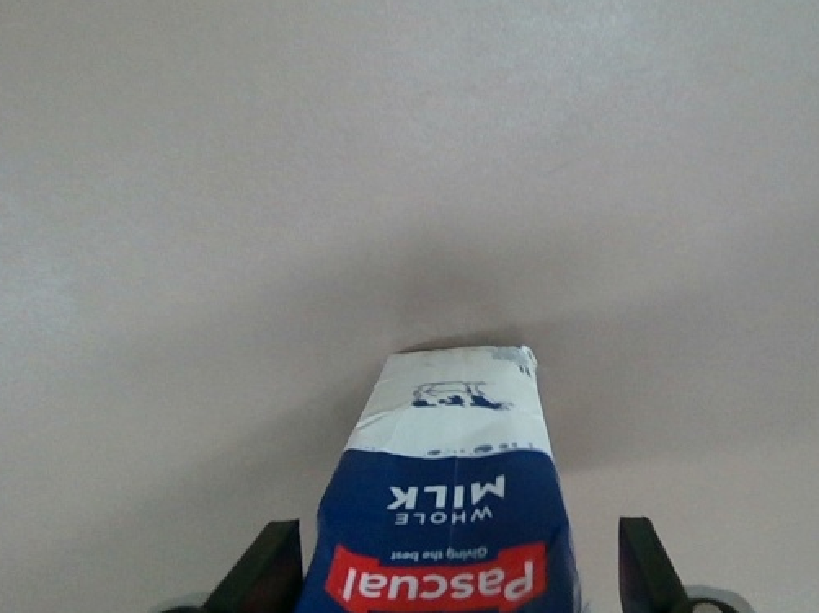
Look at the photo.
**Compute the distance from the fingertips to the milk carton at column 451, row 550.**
about 13 mm

